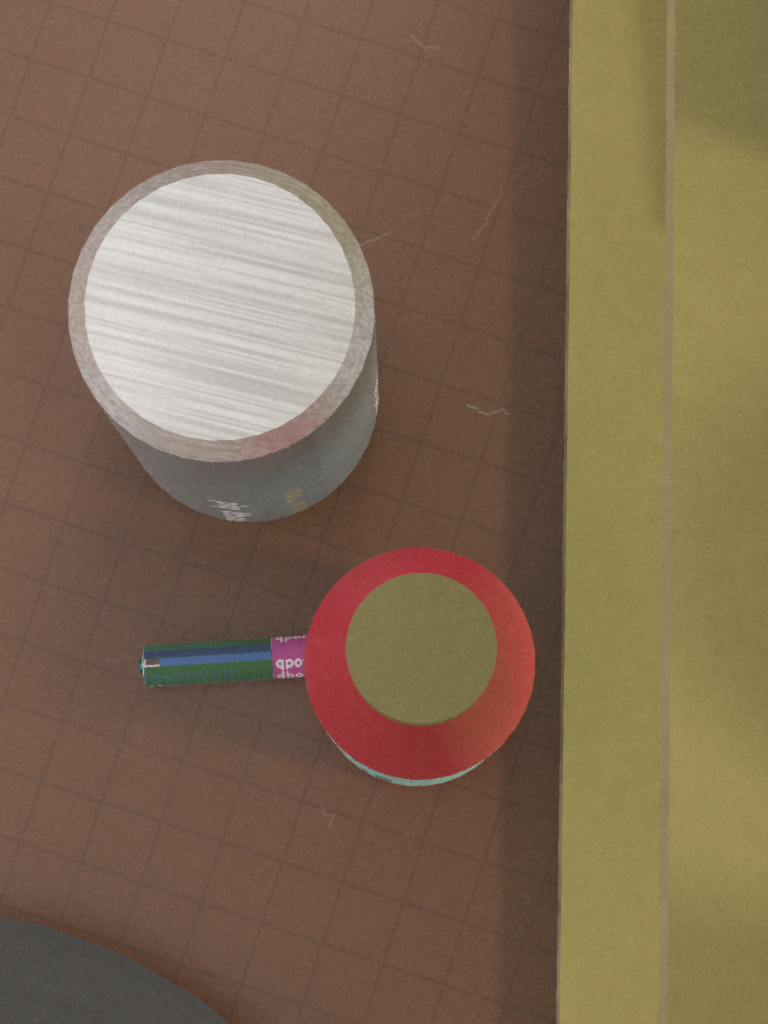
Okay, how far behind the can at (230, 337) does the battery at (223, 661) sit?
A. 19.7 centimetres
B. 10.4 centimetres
B
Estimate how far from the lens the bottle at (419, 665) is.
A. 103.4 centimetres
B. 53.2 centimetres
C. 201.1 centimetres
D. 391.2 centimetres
B
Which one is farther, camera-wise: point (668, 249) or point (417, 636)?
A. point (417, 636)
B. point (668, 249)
A
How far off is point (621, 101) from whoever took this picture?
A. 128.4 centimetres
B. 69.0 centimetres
B
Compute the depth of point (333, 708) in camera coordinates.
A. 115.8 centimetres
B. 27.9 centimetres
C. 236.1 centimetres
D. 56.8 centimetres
D
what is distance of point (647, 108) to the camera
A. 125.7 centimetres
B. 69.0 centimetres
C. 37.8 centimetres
B
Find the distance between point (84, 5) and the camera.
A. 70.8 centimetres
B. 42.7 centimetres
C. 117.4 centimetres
A
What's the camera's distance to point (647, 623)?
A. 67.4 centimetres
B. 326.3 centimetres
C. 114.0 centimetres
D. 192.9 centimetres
A
